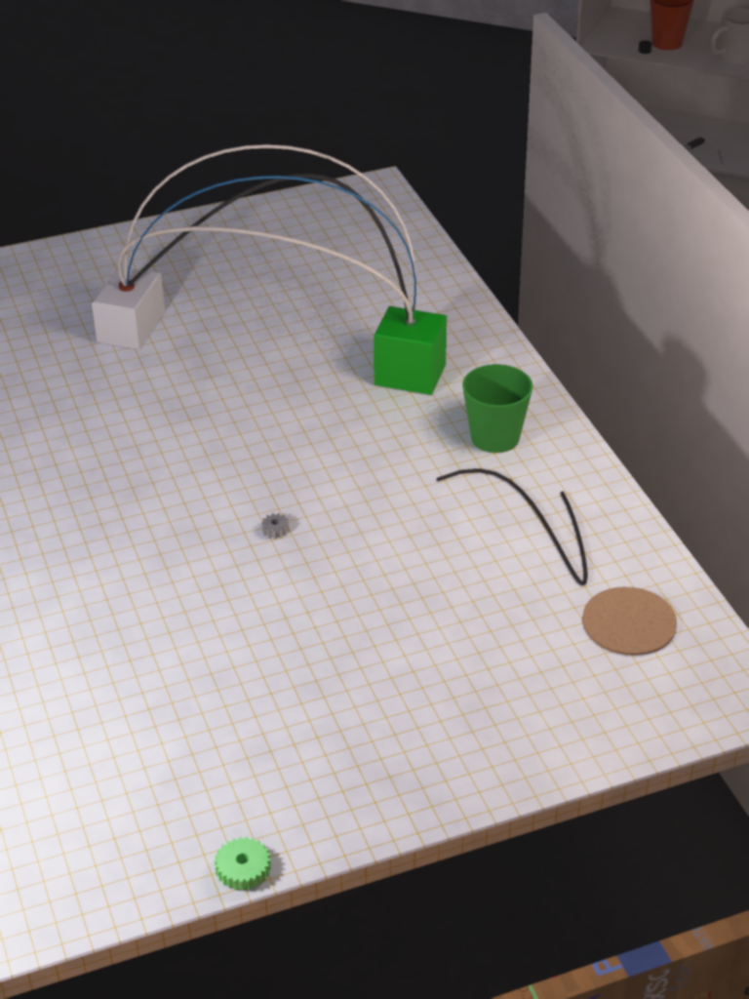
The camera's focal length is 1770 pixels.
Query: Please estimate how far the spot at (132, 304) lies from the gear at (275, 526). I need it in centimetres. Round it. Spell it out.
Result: Forty-three centimetres.
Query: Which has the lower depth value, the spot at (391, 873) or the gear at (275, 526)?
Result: The spot at (391, 873).
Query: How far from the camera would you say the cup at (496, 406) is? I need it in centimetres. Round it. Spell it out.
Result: Two hundred ten centimetres.
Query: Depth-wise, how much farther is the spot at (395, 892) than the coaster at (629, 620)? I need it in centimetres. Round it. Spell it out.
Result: Fifty-six centimetres.
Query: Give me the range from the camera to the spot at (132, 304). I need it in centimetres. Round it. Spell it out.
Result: Two hundred twenty-nine centimetres.
